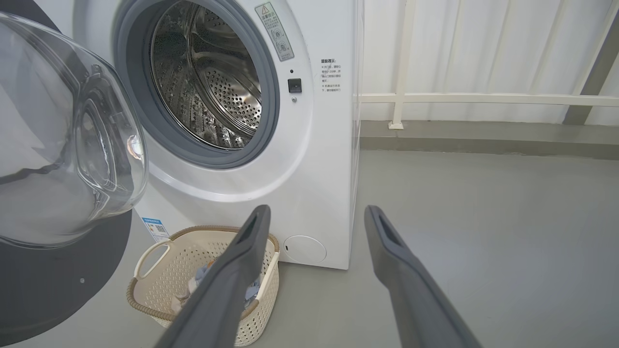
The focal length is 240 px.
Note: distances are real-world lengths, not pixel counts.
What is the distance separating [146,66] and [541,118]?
1.547 m

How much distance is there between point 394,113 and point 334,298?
34.49 inches

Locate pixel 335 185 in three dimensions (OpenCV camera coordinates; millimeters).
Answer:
(51, 24, 443)

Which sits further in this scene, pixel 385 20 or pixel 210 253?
pixel 385 20

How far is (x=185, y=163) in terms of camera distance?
520 millimetres

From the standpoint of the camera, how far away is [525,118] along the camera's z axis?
3.626ft

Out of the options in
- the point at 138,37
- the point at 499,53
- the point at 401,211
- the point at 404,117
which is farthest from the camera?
the point at 404,117

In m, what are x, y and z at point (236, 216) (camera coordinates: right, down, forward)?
(-0.164, 0.101, 0.551)

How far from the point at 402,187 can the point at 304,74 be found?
0.658 meters

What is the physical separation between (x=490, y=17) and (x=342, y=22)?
3.196 feet

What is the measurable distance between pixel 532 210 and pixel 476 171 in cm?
25.0

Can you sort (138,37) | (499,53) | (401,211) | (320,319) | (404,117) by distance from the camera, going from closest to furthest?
(138,37), (320,319), (401,211), (499,53), (404,117)

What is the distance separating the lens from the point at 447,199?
80.4 cm

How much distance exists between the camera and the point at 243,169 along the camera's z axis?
1.631ft

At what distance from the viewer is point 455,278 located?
1.826 ft

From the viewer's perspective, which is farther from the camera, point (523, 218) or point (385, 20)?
point (385, 20)

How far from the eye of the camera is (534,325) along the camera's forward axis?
17.76 inches

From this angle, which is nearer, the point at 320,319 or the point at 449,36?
the point at 320,319

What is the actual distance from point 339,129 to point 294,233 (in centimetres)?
27.0

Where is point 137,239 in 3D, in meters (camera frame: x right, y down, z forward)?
(-0.537, 0.213, 0.745)

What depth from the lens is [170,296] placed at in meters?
0.532

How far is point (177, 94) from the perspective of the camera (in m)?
0.547

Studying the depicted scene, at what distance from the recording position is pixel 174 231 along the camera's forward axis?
0.640m
